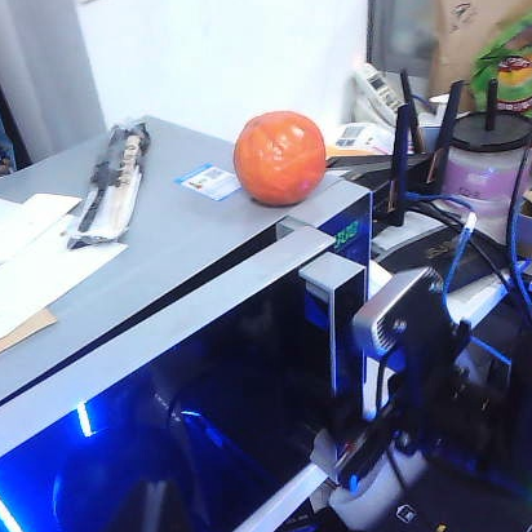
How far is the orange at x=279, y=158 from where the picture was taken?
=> It's roughly 0.450 meters from the lens.
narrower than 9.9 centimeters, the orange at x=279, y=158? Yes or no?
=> yes
